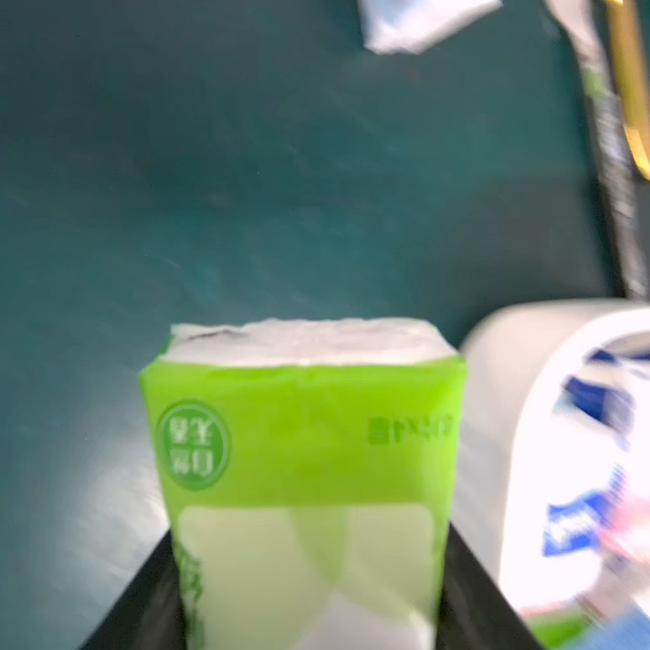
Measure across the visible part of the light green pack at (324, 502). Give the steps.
Real size ≈ 4.3 cm
Edge pixels: (166, 505), (450, 501)
Size in pixels = √((450 - 166)² + (505 - 501)²) = 284 px
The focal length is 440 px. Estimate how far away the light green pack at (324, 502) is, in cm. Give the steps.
Distance = focal length × real size / size in pixels = 440 × 4.3 / 284 = 6.7 cm
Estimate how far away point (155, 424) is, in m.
0.065
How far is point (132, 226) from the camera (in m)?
0.170
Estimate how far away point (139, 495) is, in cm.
18.8
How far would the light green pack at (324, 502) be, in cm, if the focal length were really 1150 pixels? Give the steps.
Distance = focal length × real size / size in pixels = 1150 × 4.3 / 284 = 17.4 cm
